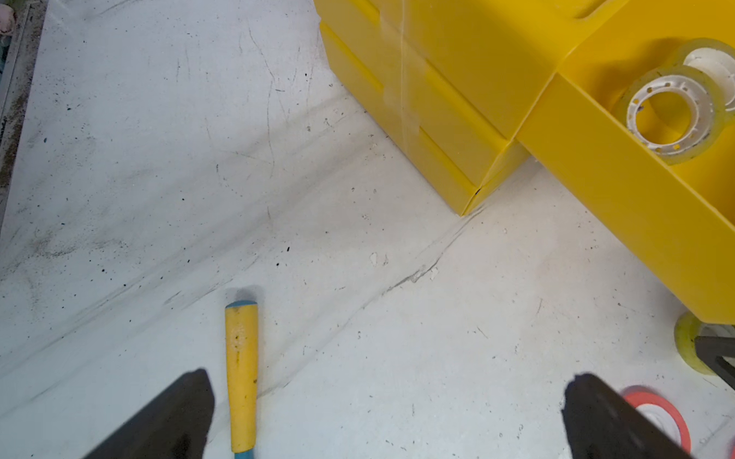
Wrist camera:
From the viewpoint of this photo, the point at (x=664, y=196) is 0.136m away.
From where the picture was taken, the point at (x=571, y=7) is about 0.133m away.
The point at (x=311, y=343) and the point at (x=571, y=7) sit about 0.291m from each other.
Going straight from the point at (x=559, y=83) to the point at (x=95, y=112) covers 0.451m.
